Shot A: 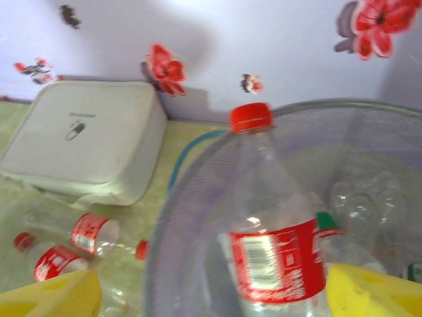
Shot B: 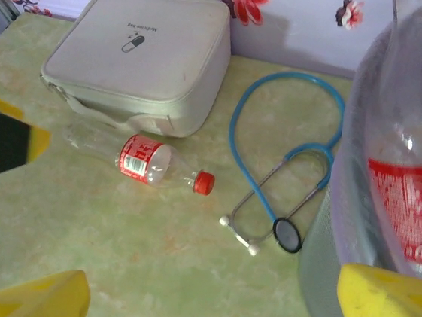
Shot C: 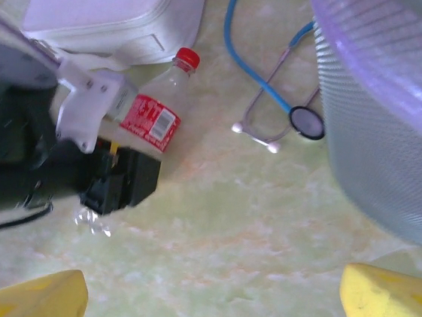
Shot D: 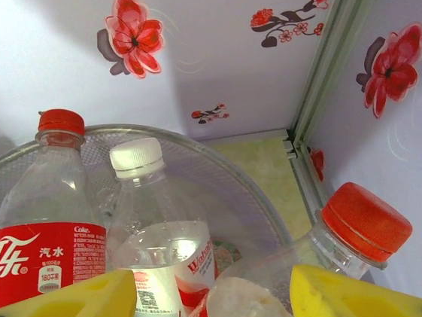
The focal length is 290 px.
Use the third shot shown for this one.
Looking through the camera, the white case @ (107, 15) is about 372 millimetres away.
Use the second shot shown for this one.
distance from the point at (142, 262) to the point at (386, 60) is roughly 347 millimetres
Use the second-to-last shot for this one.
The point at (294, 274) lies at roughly 291 millimetres from the camera.
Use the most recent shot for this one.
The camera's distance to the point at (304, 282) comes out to 79 millimetres.
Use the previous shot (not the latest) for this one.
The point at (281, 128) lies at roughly 346 millimetres from the camera.
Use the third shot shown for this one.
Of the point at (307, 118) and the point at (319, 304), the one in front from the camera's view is the point at (319, 304).
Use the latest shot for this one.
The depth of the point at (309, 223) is 481 millimetres.
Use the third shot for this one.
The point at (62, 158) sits 243 millimetres from the camera.
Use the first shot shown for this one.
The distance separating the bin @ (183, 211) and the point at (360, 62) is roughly 353 millimetres.
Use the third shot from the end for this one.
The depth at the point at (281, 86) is 496 millimetres.
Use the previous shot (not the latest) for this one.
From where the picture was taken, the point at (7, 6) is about 643 millimetres away.
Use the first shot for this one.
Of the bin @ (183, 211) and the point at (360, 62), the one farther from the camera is the point at (360, 62).
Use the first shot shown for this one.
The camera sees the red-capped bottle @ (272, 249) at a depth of 179 millimetres.
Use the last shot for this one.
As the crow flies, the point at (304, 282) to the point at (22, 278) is 141 millimetres.
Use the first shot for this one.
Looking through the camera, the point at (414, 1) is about 335 millimetres away.
